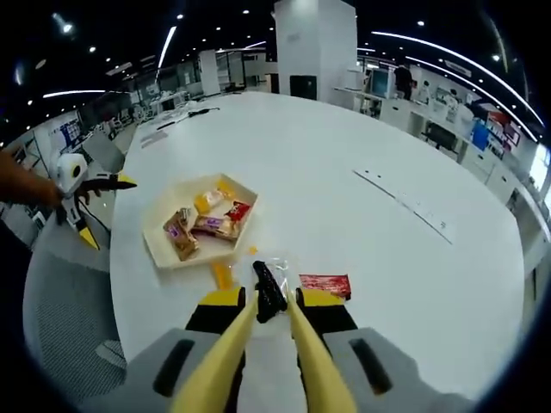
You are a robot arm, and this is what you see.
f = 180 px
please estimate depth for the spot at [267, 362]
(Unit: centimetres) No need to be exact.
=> About 15 centimetres
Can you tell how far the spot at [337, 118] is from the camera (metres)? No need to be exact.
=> About 0.75 metres
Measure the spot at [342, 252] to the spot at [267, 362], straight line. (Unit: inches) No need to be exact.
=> About 7 inches
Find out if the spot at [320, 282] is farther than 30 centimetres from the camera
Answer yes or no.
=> No
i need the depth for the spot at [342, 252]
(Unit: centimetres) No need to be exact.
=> About 25 centimetres
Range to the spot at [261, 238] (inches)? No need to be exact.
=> About 11 inches
